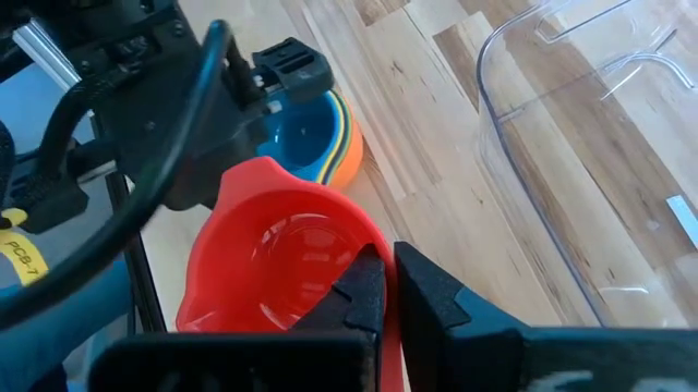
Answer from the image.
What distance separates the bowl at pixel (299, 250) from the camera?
12.0 centimetres
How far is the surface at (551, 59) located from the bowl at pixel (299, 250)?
25.9 centimetres
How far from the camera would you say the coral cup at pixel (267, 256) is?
12.0 centimetres
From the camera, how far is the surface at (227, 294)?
11.2 centimetres
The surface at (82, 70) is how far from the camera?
14.9 centimetres
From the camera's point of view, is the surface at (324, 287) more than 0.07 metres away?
Yes
